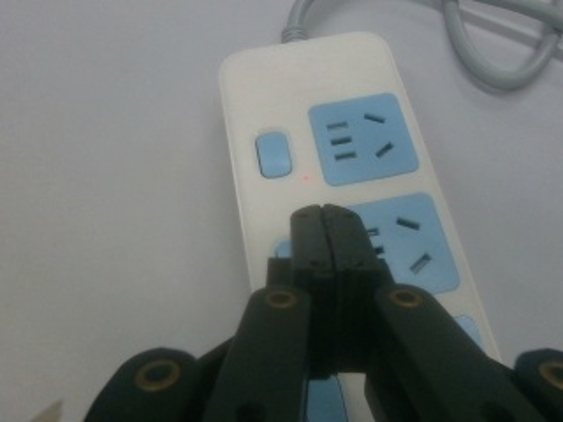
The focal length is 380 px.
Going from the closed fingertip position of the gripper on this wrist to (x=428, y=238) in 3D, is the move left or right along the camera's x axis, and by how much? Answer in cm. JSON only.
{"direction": "right", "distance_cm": 3.8}

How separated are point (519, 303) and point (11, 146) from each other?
22.9 centimetres

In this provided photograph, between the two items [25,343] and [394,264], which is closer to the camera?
[394,264]

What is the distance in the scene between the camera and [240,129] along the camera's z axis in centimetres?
14.3

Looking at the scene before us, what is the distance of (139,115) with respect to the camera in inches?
7.12

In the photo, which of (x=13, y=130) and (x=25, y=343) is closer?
(x=25, y=343)

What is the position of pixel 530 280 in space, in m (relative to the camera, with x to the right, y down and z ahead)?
(0.098, 0.027, 0.148)

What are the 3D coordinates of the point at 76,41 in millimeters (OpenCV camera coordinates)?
(-106, -88, 198)

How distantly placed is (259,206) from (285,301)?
0.212ft

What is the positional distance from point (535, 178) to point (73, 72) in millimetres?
222

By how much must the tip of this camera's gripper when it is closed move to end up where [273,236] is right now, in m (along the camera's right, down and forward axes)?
(-0.013, 0.002, 0.016)

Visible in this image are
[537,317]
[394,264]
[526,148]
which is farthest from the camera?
[526,148]

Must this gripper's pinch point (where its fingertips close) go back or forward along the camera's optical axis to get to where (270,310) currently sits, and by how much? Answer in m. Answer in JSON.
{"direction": "back", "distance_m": 0.044}

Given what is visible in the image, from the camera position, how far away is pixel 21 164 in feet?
0.572

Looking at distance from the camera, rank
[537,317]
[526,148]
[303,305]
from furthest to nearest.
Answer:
1. [526,148]
2. [537,317]
3. [303,305]

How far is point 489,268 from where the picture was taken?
0.151m

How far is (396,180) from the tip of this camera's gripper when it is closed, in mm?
40

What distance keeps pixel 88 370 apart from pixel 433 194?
0.141 metres

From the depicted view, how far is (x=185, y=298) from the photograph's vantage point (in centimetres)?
15.1

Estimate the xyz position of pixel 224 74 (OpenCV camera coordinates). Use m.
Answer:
(-0.023, -0.054, 0.153)

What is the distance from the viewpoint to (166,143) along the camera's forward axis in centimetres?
17.5

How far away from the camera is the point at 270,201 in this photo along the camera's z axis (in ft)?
0.435

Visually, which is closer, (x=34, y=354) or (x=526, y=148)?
(x=34, y=354)

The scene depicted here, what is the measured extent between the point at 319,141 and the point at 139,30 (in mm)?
126

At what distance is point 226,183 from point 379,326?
0.112 metres

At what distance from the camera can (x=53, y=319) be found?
5.93 inches

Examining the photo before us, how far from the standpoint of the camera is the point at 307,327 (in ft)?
0.207
